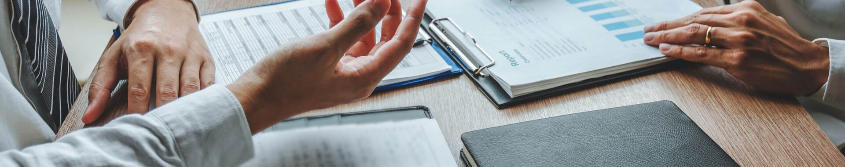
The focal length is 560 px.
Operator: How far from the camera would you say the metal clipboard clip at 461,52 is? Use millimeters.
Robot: 636mm or so.
